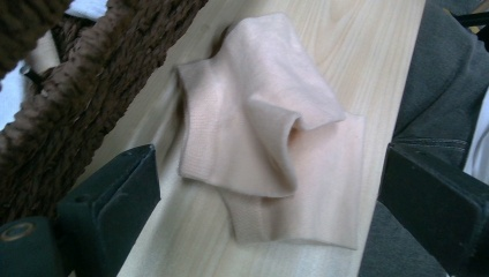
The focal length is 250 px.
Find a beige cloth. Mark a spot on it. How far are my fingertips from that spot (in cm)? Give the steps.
Where the fingertips would meet: pixel (266, 155), depth: about 11.4 cm
Beige cloth: pixel (273, 136), depth: about 11.2 cm
Ahead = object depth - fingertip depth = 11.2 - 11.4 = -0.2 cm
Right of the fingertips: about 0.3 cm
Down from the fingertips: about -0.8 cm
Total distance = sqrt(ahead^2 + right^2 + down^2) = sqrt((-0.2)^2 + 0.3^2 + (-0.8)^2) = 0.9 cm
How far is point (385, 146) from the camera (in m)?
0.17
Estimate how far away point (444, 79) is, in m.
0.29
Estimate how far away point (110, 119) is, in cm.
12.9
